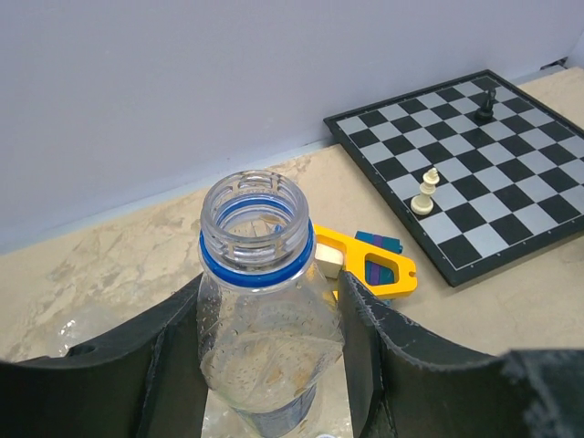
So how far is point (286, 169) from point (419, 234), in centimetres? 20.8 cm
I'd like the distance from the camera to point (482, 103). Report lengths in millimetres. 549 mm
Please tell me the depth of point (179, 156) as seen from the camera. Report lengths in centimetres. 48.7 cm
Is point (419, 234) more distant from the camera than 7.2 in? yes
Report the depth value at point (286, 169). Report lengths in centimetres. 50.9 cm
